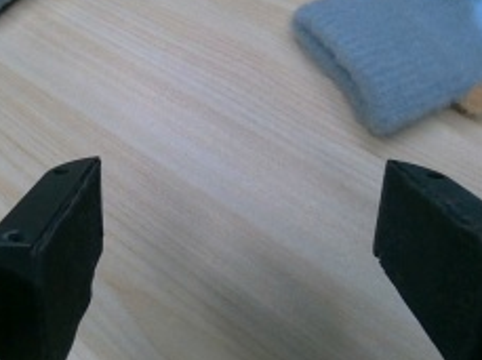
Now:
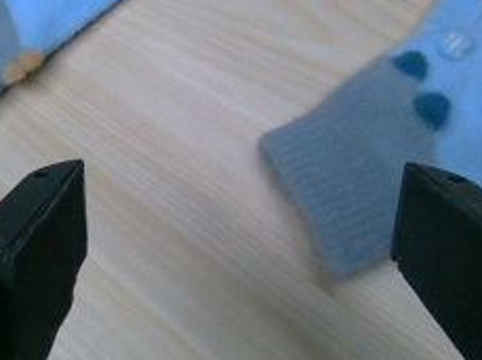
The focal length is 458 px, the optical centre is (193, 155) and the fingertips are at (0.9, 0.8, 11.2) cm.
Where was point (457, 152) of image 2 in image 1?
out of view
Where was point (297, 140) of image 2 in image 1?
[335, 6]
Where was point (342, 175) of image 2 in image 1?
[383, 33]
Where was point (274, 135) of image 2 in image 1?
[310, 5]
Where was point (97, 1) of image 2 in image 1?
out of view
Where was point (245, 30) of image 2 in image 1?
out of view
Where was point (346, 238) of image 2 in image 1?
[394, 87]
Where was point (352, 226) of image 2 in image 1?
[400, 76]
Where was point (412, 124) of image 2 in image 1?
out of view
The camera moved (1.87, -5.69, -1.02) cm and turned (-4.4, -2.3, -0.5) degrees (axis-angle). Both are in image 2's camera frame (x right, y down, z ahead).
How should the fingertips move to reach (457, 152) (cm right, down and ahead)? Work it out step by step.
Same point in image 1: out of view, so can't triangulate
Depth ≈ 15.3 cm
Right of the camera = (x - centre x) × depth / focal length = (457 - 193) × 15.3 / 458 = 8.8 cm
Down from the camera = (y - centre y) × depth / focal length = (152 - 155) × 15.3 / 458 = -0.1 cm
Offset = (right, down, depth) - fingertips = (8.8, -0.1, 15.3) - (0.9, 0.8, 11.2) = (7.9, -0.9, 4.1) cm
Between the fingers? no
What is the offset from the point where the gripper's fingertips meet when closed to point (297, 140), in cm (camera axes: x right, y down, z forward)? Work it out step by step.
Same point in image 1: (335, 6)
Lens distortion: small
Without the rotation = (335, 6) rotated by (4.4, 2.3, 0.5) degrees = (361, -35)
Shift in y = -35 - 140 = -175 px
Pixels from centre = -35 - 155 = -190 px
Depth = (focal length × move down - pixels from centre × move ahead) / shift = (458 × (-5.69) - (-190) × (-1.02)) / (-175) = (-2606.02 - 193.8) / (-175) = -2799.82 / (-175) = 16.0 cm
Right of the camera = (x - centre x) × depth / focal length = (297 - 193) × 16.0 / 458 = 3.6 cm
Down from the camera = (y - centre y) × depth / focal length = (140 - 155) × 16.0 / 458 = -0.5 cm
Offset = (right, down, depth) - fingertips = (3.6, -0.5, 16.0) - (0.9, 0.8, 11.2) = (2.7, -1.3, 4.8) cm
Between the fingers? no
